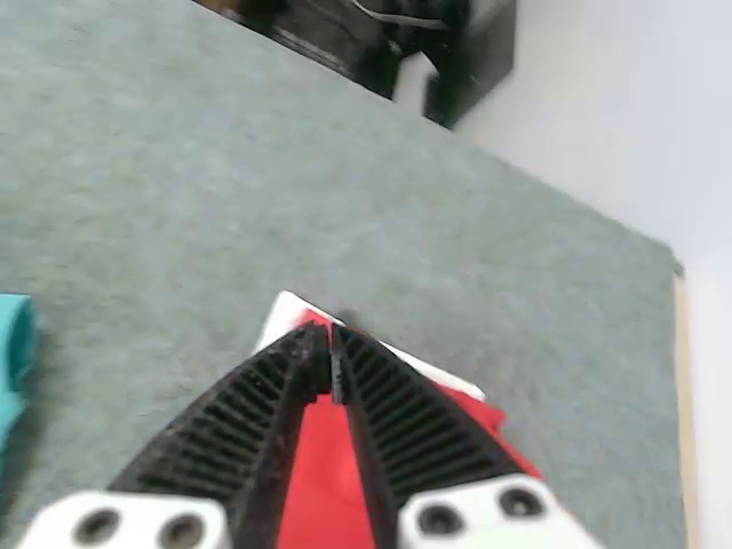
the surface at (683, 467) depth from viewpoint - 45.8 centimetres
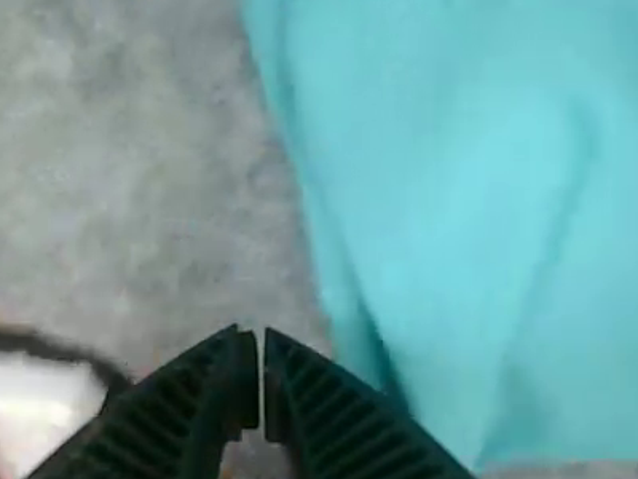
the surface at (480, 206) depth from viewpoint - 14.1 centimetres
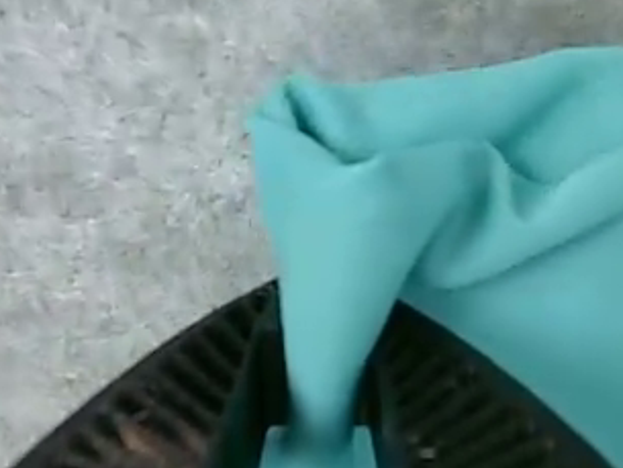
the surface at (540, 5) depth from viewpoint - 14.4 centimetres
